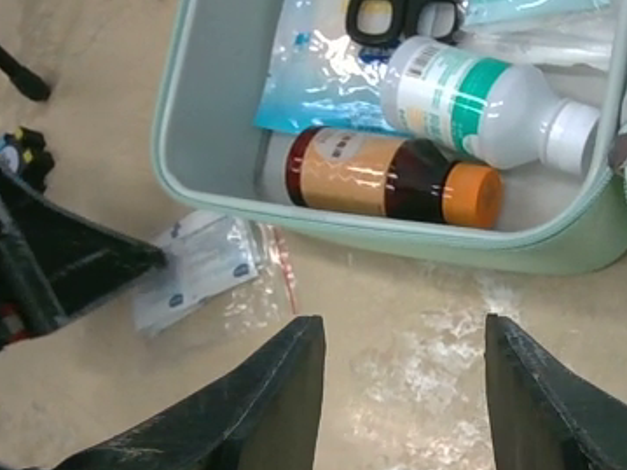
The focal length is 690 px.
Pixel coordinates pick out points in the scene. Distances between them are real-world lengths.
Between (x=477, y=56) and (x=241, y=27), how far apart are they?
5.51 inches

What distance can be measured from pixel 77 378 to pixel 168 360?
0.08 meters

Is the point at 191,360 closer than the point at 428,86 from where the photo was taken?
No

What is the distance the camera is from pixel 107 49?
1.714 feet

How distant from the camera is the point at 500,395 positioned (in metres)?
0.12

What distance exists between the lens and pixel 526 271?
30.1 centimetres

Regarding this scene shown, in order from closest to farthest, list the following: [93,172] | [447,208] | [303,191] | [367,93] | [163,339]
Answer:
[447,208]
[303,191]
[367,93]
[163,339]
[93,172]

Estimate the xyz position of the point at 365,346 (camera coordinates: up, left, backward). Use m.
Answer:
(-0.058, -0.027, -0.353)

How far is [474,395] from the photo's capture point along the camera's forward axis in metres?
0.31

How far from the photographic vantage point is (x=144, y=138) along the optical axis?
0.48 metres

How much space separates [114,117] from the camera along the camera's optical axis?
504 mm

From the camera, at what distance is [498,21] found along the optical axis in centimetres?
30.0

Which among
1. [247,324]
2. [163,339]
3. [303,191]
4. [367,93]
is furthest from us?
[163,339]

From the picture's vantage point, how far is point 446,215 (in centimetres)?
29.6

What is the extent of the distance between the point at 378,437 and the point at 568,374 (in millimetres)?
252

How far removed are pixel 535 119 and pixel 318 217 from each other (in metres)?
0.10

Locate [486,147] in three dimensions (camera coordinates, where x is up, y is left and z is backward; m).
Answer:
(0.037, -0.073, -0.286)

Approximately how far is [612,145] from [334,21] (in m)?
0.19

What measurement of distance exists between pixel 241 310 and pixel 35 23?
1.083 feet

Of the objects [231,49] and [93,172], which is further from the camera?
[93,172]

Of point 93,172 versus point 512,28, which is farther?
point 93,172

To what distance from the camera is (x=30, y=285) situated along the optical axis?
34.5cm

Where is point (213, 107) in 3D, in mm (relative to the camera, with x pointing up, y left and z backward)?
(66, 50, -367)
